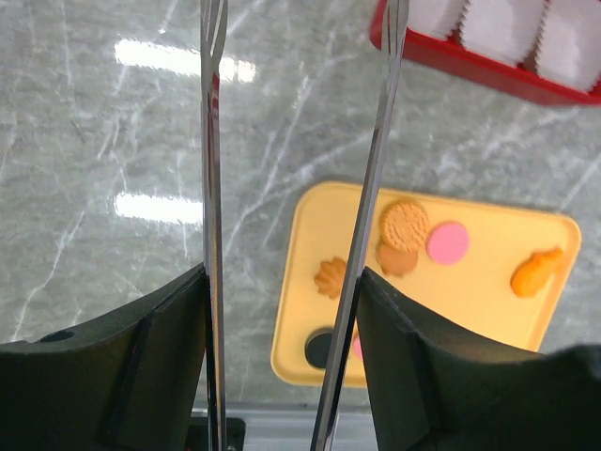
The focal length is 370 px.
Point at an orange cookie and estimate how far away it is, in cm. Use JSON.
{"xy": [404, 220], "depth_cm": 34.2}
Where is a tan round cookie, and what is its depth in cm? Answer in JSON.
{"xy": [397, 263], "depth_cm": 35.3}
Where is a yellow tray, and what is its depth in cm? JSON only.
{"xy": [470, 291], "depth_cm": 39.6}
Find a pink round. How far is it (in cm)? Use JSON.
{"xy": [447, 244], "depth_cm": 36.8}
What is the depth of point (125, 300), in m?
0.352
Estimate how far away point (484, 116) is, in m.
0.341
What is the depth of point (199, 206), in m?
0.333
